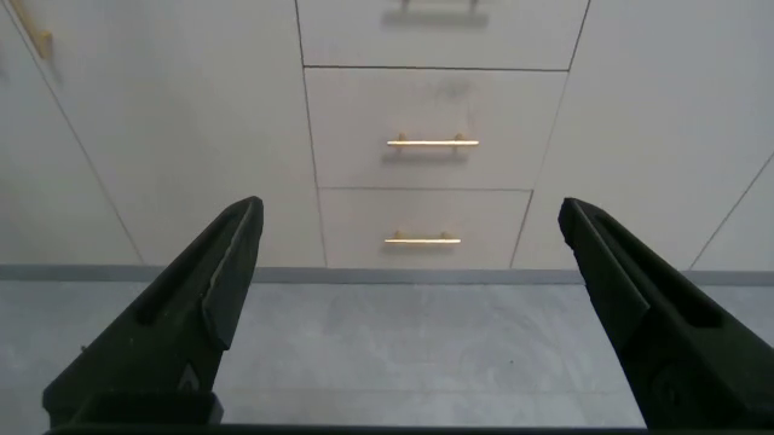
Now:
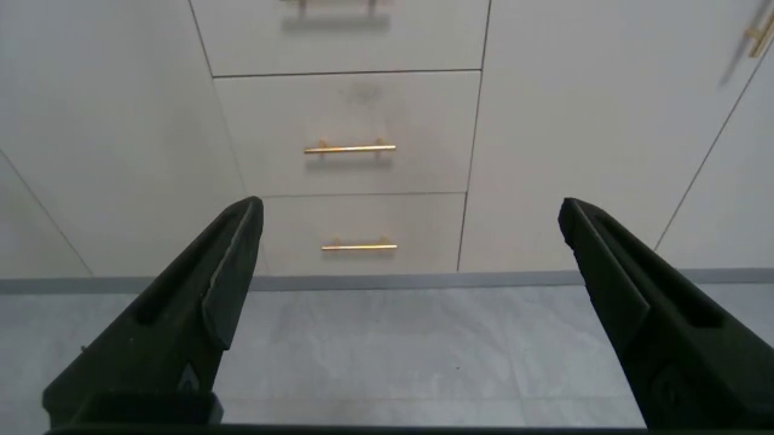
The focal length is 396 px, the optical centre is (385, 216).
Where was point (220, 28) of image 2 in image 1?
[325, 18]
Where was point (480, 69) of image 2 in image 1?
[567, 70]
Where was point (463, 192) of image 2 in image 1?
[529, 190]
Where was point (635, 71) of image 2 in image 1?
[714, 79]
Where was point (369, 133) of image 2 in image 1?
[450, 128]
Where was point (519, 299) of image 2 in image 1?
[567, 296]
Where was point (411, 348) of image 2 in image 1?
[467, 342]
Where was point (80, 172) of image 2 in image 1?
[152, 157]
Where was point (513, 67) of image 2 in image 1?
[600, 69]
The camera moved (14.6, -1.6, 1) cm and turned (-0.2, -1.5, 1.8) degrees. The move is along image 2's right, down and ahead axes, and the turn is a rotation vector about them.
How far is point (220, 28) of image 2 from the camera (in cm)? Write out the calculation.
In image 1: (325, 18)
Lens distortion: small
Corrected for the turn = (325, 18) rotated by (0.2, 1.5, -1.8) degrees = (329, 19)
Shift in x = 329 - 220 = 109 px
Pixels from centre = 329 - 385 = -56 px
Depth = (focal length * move right - pixels from centre * move ahead) / shift = (396 * 14.6 - (-56) * 1) / 109 = (5781.6 - (-56)) / 109 = 5837.6 / 109 = 53.6 cm
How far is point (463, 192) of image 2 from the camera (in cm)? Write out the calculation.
In image 1: (529, 190)
Lens distortion: small
Corrected for the turn = (529, 190) rotated by (0.2, 1.5, -1.8) degrees = (540, 184)
Shift in x = 540 - 463 = 77 px
Pixels from centre = 540 - 385 = 155 px
Depth = (focal length * move right - pixels from centre * move ahead) / shift = (396 * 14.6 - 155 * 1) / 77 = (5781.6 - 155) / 77 = 5626.6 / 77 = 73.1 cm
